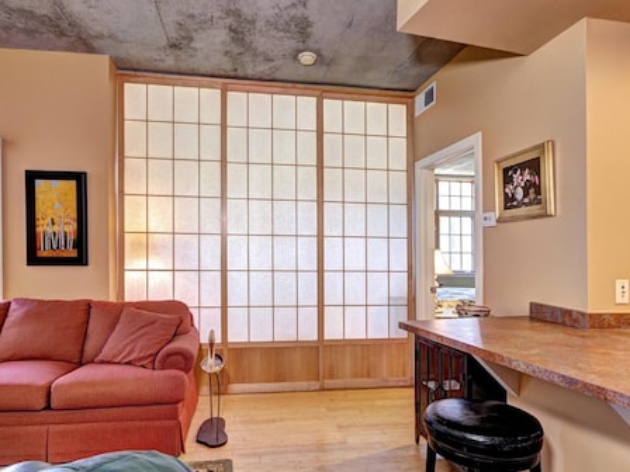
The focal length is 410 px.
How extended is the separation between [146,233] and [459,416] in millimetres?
2975

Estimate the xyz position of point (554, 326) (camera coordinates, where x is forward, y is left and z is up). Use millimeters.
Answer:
(1999, -1146, -437)

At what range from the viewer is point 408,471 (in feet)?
7.70

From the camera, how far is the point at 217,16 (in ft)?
9.02

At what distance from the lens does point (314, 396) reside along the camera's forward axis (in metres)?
3.56

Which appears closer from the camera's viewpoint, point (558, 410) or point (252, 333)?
point (558, 410)

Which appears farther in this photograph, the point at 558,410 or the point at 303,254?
the point at 303,254

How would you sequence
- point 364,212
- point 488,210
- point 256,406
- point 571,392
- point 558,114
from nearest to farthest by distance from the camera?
1. point 571,392
2. point 558,114
3. point 488,210
4. point 256,406
5. point 364,212

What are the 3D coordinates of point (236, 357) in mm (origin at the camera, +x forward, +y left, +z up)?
(3656, 699, -1089)

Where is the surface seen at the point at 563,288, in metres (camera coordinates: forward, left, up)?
(2.08, -1.23, -0.26)

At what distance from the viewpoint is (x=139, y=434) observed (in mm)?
2405

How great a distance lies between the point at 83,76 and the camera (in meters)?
3.31

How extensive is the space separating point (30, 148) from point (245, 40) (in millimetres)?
1913

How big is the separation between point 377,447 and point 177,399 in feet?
4.24

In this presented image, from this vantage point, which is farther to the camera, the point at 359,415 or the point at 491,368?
the point at 359,415

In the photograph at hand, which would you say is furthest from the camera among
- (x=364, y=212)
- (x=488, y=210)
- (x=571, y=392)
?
(x=364, y=212)

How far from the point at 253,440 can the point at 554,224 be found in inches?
88.1

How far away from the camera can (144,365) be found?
2.62 m

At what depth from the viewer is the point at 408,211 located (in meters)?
4.06

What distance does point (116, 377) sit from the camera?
96.2 inches

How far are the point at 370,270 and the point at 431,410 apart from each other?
8.04ft

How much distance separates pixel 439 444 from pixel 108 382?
192 cm

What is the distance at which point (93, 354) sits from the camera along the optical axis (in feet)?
9.19
